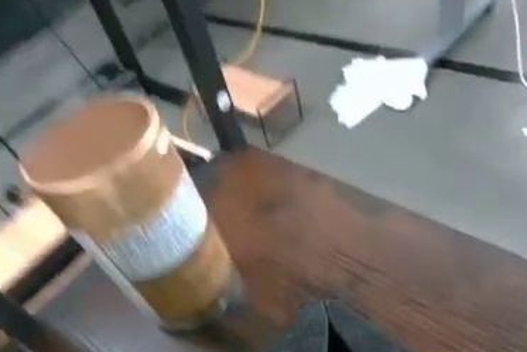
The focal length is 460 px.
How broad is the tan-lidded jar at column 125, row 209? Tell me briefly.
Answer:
It's about 2.1in across.
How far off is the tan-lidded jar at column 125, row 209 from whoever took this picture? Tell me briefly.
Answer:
I'd estimate 7.0in.
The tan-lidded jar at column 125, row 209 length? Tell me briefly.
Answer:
About 4.6in.
